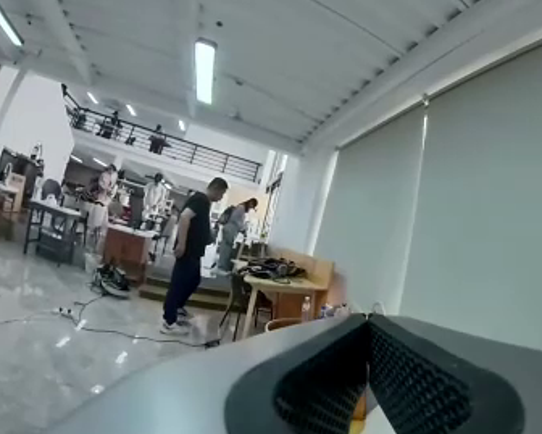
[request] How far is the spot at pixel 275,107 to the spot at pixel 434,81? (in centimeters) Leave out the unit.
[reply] 218.9
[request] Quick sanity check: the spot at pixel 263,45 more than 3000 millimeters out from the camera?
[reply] no
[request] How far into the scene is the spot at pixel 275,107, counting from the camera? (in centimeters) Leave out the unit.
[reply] 318.4
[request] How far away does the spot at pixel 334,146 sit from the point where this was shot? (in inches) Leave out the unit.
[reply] 123.3
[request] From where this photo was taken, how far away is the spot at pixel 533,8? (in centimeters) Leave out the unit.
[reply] 53.6
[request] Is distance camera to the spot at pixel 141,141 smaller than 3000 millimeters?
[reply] no
